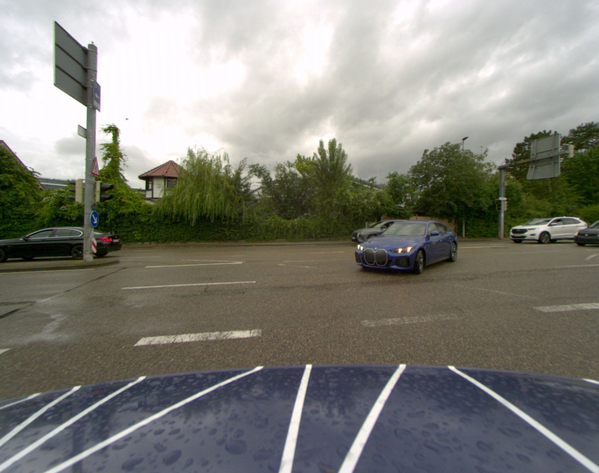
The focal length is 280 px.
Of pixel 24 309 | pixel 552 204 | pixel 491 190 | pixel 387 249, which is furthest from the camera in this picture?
pixel 552 204

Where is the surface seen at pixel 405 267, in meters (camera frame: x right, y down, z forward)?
(3.00, 0.85, 7.75)

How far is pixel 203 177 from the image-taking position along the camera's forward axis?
21.1 m

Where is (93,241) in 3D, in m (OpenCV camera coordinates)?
(-7.49, 0.17, 10.42)

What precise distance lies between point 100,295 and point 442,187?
24.9 m

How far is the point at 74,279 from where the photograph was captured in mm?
8533

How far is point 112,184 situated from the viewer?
20.4 m

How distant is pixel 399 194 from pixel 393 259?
53.9 feet

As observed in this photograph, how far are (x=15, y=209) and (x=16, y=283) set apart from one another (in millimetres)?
17286

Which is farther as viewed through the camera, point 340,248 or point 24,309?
point 340,248

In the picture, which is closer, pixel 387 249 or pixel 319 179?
pixel 387 249

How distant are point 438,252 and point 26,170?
94.1 feet

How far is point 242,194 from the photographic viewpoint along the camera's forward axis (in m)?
21.8

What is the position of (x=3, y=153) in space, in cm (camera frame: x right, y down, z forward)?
(-2116, -598, 2050)

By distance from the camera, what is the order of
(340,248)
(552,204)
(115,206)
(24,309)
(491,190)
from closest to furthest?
(24,309)
(340,248)
(115,206)
(491,190)
(552,204)

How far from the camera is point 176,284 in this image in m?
7.35

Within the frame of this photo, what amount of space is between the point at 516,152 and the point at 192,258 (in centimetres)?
4626

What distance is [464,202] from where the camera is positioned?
76.2 feet

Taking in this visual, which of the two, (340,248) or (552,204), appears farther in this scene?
(552,204)

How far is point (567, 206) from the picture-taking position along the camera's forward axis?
112 ft

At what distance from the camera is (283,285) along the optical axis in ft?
23.2

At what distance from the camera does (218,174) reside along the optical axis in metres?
21.4

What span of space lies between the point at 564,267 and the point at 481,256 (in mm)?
2524
